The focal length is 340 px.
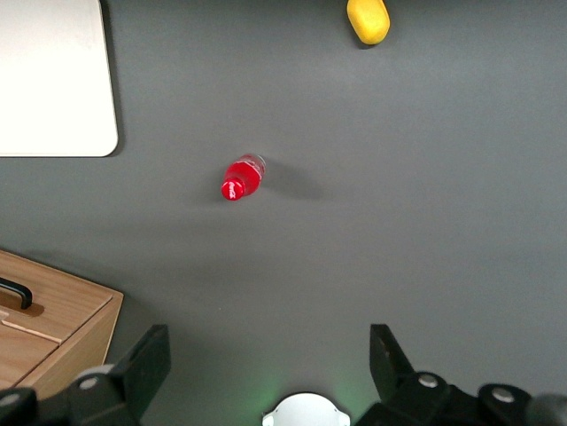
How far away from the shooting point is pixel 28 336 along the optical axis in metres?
0.494

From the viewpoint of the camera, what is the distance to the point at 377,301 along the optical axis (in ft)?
2.218

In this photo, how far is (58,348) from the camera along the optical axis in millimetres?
498

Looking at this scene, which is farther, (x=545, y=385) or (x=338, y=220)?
(x=545, y=385)

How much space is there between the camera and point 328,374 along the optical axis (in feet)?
2.376

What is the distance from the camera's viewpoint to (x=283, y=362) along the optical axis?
716mm

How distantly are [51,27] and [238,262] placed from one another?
498 millimetres

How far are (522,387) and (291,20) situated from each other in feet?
2.848

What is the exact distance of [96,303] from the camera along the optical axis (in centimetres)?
60.9

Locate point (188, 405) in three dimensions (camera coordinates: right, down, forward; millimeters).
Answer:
(-220, 424, 749)

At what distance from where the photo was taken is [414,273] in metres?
0.659

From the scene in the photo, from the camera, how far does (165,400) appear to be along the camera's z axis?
746 mm

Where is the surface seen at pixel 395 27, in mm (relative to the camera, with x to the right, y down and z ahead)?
(173, -297, 543)

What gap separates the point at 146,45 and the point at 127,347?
585 mm

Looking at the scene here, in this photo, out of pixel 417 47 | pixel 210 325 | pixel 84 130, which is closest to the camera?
pixel 417 47

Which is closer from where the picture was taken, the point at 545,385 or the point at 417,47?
the point at 417,47

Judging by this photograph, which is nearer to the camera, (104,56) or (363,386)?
(104,56)

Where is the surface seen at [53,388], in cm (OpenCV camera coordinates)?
(-34.2, 25.5, 49.4)

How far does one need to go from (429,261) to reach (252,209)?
35.1 cm

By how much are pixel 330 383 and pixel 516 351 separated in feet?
1.303

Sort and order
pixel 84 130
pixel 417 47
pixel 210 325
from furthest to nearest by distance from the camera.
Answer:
pixel 210 325
pixel 84 130
pixel 417 47

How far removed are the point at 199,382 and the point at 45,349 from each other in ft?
1.112

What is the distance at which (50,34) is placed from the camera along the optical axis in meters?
0.546
